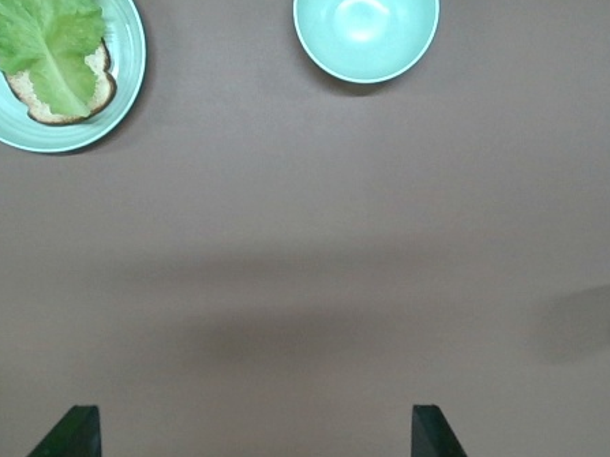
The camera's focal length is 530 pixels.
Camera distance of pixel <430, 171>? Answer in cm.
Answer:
Roughly 56.3 cm.
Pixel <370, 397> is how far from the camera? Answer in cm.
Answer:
Roughly 59.6 cm.
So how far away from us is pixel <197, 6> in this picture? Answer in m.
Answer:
It's about 0.525 m away.
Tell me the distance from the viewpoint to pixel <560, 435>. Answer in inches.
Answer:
Pixel <560, 435> sits about 24.3 in away.
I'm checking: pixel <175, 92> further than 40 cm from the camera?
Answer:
yes
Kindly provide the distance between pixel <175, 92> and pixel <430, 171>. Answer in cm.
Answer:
The distance is about 27.9 cm.
